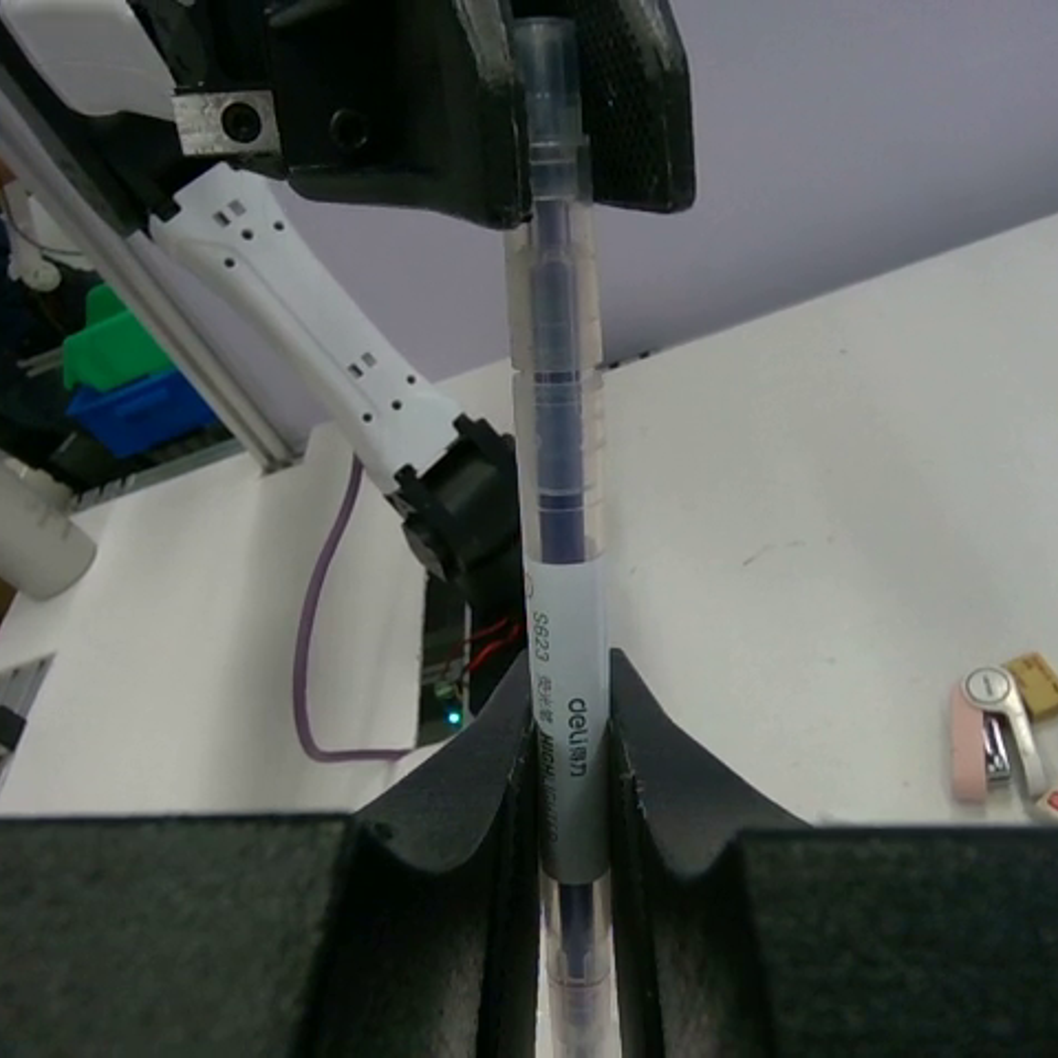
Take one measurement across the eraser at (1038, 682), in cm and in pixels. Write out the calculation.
Real size ≈ 3.4 cm
Opposite edges: (1025, 656), (1055, 714)
Apparent size = √((1055 - 1025)² + (714 - 656)²) = 65 px
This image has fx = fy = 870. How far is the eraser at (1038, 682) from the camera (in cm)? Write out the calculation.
Distance = focal length × real size / apparent size = 870 × 3.4 / 65 = 45.5 cm
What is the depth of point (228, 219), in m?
0.460
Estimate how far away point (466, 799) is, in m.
0.082
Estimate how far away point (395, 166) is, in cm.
11.2
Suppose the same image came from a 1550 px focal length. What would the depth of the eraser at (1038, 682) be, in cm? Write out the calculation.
Distance = focal length × real size / apparent size = 1550 × 3.4 / 65 = 81.1 cm
